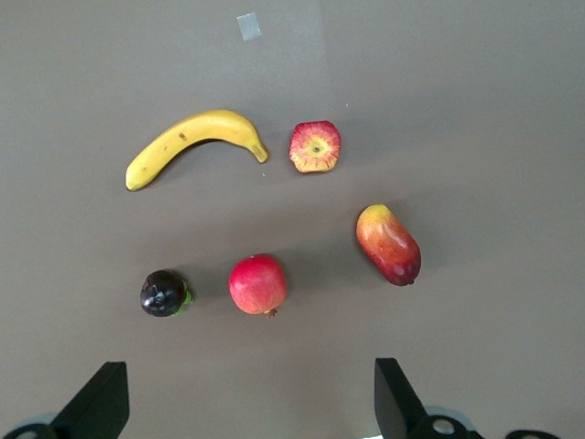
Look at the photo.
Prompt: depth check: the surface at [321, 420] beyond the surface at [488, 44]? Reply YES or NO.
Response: YES

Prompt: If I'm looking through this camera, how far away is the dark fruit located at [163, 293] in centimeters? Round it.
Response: About 55 cm

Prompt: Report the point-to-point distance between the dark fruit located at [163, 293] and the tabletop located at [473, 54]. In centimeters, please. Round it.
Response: About 51 cm

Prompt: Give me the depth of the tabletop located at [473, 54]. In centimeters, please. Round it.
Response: About 55 cm

